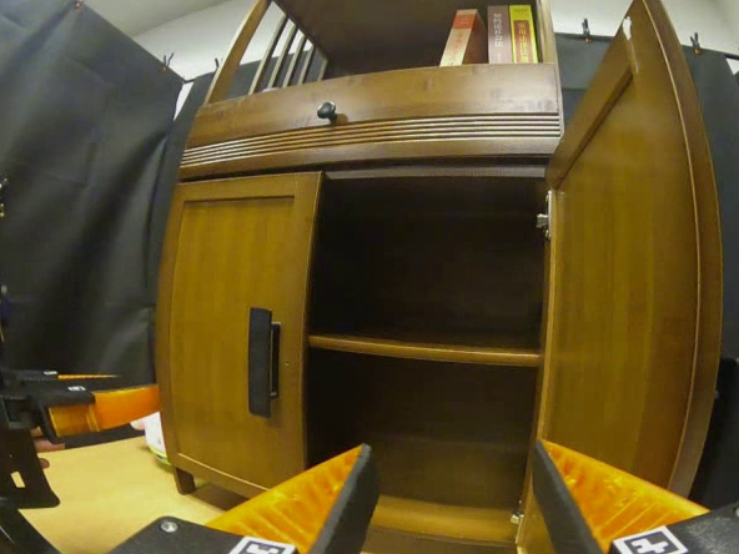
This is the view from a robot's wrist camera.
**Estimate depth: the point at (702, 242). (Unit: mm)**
Approximately 92 mm.

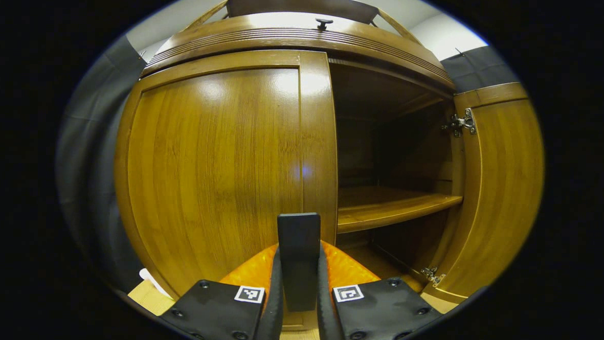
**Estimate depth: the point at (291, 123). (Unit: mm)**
Approximately 142 mm.

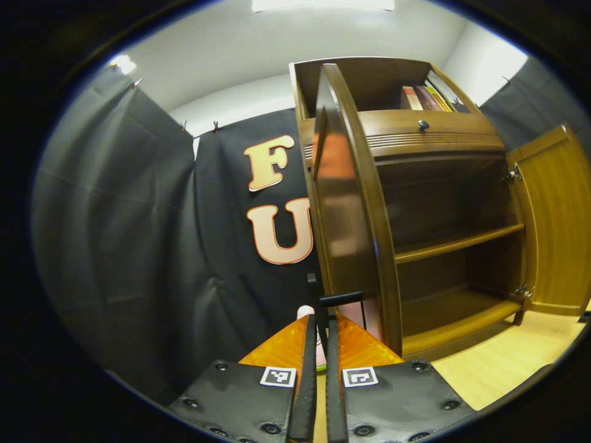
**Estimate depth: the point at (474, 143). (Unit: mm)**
Approximately 294 mm.

